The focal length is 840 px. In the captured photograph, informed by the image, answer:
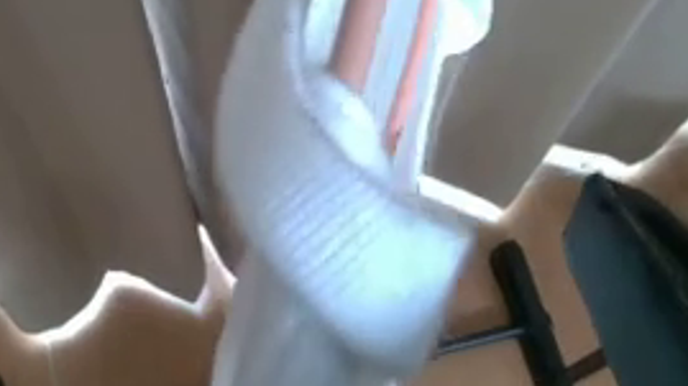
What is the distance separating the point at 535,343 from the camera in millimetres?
1195

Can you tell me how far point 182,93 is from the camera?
0.743 metres

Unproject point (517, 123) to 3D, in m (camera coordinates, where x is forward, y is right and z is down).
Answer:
(1.026, 0.196, -0.078)

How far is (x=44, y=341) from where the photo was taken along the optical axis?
1.173 metres

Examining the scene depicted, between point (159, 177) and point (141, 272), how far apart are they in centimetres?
30.5

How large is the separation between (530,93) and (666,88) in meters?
0.228

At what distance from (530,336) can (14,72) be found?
809mm

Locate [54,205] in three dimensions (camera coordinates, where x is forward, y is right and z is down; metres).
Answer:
(0.894, -0.316, 0.013)

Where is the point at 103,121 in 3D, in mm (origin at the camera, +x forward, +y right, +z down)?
(750, -218, -66)

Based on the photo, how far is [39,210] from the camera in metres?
0.879

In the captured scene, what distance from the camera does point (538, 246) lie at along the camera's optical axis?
128.4 cm

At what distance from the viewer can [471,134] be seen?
109.7 centimetres

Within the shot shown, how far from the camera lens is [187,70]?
708 mm

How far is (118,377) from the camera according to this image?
1.157 metres

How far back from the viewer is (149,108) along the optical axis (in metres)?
0.744

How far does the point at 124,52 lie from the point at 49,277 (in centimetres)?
46.6
